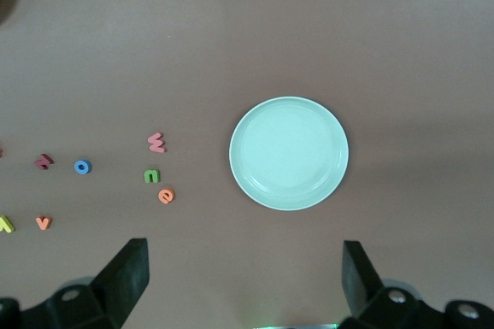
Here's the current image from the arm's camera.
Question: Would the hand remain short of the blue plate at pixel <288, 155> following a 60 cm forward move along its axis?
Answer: No

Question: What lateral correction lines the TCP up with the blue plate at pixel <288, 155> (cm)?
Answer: 4.6 cm to the right

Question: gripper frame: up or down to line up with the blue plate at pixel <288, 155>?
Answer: Down

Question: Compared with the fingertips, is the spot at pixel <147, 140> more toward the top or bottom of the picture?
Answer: Top

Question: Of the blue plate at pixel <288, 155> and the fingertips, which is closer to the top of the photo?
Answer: The blue plate at pixel <288, 155>

